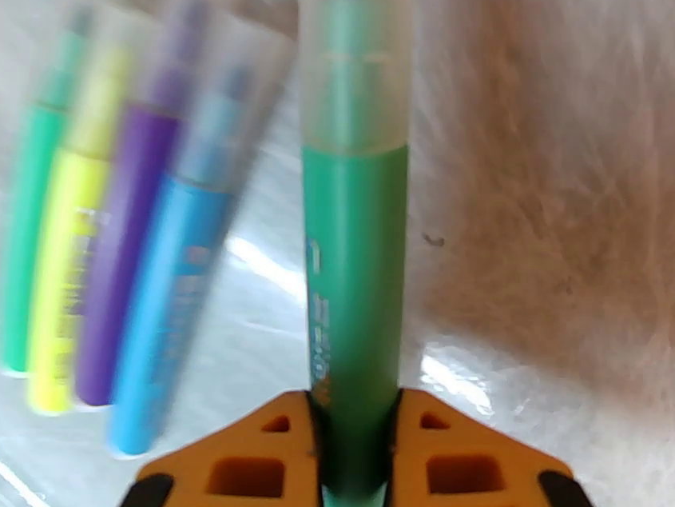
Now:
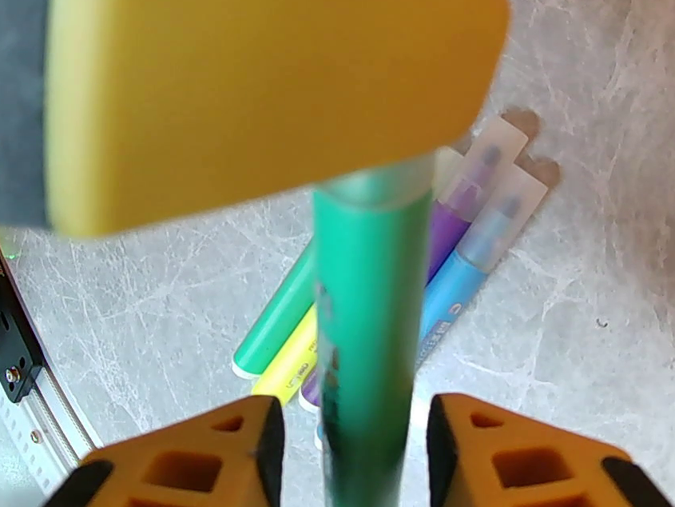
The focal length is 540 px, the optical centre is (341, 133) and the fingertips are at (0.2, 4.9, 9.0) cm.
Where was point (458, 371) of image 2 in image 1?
[244, 337]
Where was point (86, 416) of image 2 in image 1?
out of view
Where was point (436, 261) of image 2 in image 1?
[146, 191]
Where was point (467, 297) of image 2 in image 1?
[211, 233]
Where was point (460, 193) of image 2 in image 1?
[161, 80]
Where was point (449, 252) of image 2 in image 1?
[159, 174]
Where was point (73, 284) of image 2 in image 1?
out of view
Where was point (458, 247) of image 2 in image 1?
[168, 163]
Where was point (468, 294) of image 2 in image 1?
[211, 229]
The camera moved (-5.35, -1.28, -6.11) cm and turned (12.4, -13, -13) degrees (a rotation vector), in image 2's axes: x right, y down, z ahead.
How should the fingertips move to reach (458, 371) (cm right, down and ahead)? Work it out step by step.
Same point in image 1: (244, 337)
Lens distortion: too large to triangulate
Depth by eye: about 17.8 cm
Right of the camera: about 4.2 cm
Down from the camera: about 8.6 cm
From the fingertips = (right, down, depth) - fingertips = (4.2, 8.6, 17.8) - (0.2, 4.9, 9.0) = (4.0, 3.7, 8.8) cm
Is that point where the fingertips would close? no
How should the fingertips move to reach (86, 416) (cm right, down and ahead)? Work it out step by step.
Same point in image 1: out of view, so can't triangulate
Depth by eye: about 26.3 cm
Right of the camera: about -15.6 cm
Down from the camera: about 17.2 cm
From the fingertips = (right, down, depth) - fingertips = (-15.6, 17.2, 26.3) - (0.2, 4.9, 9.0) = (-15.8, 12.3, 17.3) cm
Is that point where the fingertips would close? no
